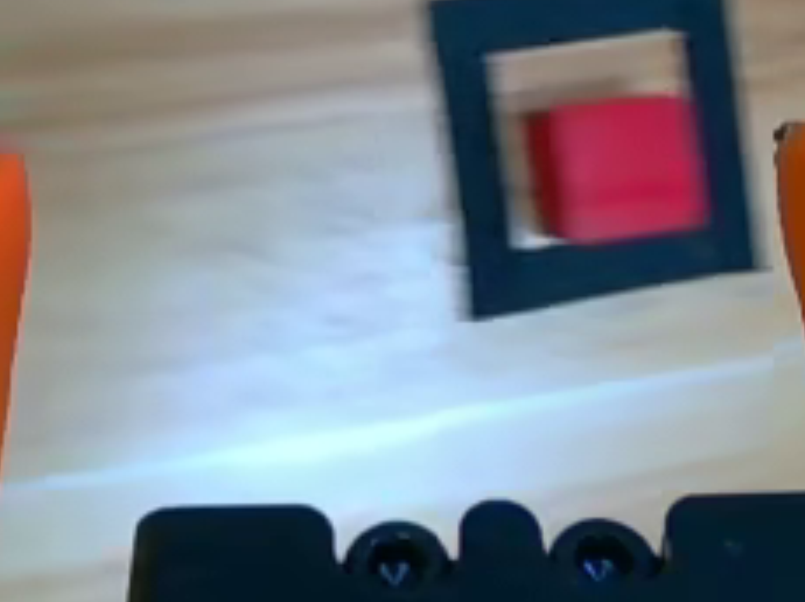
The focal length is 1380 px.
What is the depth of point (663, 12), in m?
0.450
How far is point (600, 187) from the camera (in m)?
0.407
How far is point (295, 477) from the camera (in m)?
0.429
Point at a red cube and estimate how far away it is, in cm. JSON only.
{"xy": [617, 169], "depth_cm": 40.8}
